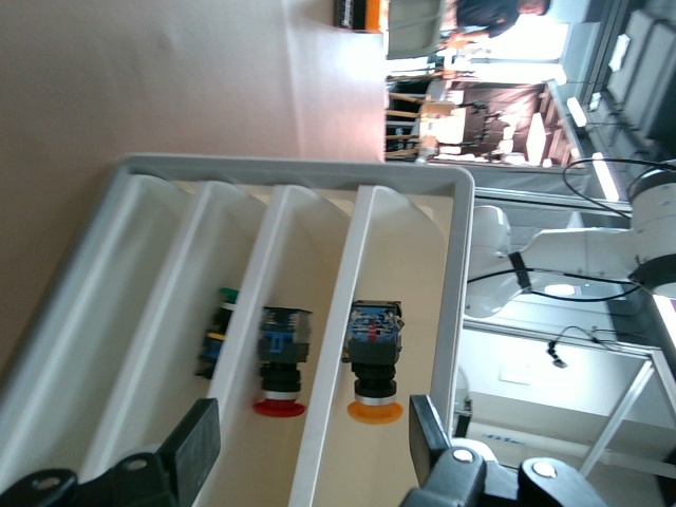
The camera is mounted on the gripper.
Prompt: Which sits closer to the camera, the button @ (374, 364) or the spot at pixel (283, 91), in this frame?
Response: The closer one is the button @ (374, 364).

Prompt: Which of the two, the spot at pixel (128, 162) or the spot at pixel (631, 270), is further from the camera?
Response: That's the spot at pixel (631, 270).

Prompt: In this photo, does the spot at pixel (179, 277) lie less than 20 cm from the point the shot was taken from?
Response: no

